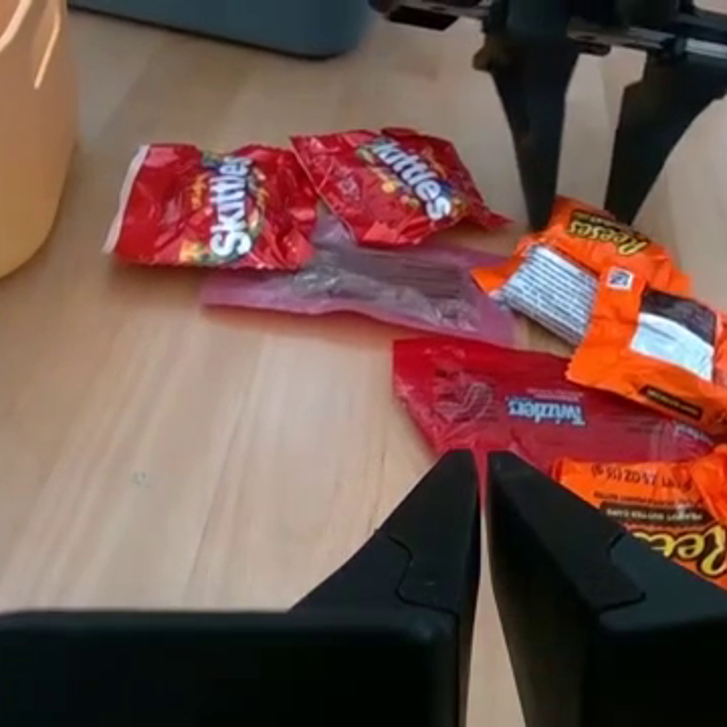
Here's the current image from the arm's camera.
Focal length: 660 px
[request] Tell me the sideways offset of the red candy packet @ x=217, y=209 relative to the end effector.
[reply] My estimate is 8.9 cm to the left.
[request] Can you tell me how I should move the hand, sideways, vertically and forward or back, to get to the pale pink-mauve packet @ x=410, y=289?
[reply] It's 1.7 cm to the left, 0.0 cm up and 14.3 cm forward.
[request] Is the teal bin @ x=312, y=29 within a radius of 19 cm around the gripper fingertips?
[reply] nope
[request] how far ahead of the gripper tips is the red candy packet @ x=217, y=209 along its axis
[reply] I'd say 15.1 cm.
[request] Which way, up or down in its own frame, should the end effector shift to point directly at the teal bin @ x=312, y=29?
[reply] To aim directly at the teal bin @ x=312, y=29, the end effector must shift, in its own frame, up.
